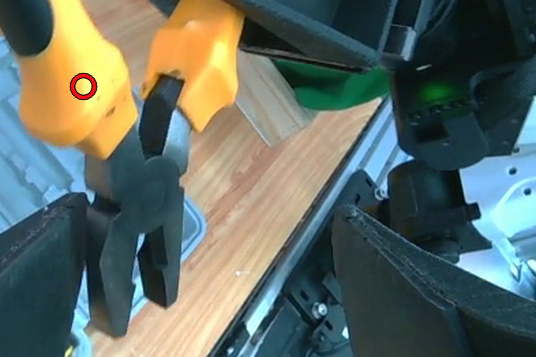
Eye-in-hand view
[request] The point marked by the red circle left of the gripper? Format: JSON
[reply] {"result": true}
